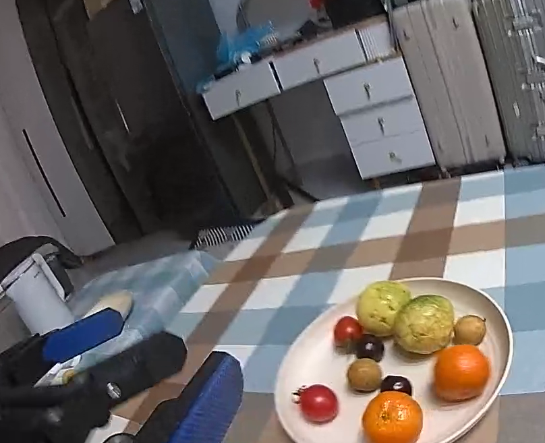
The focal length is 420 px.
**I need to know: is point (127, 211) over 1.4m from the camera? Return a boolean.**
true

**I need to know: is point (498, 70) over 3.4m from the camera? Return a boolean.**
false

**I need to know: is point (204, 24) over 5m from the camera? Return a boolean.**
false

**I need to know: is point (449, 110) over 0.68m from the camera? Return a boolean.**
true

